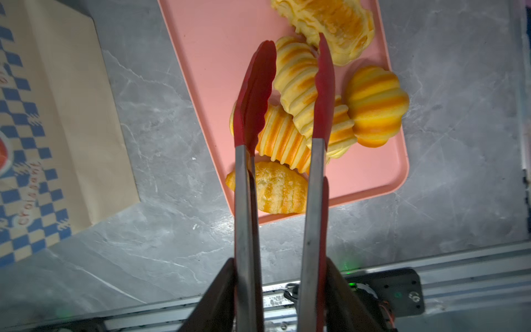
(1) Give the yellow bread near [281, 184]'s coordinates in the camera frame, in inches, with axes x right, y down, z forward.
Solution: (0.2, 1.2, 9.7)
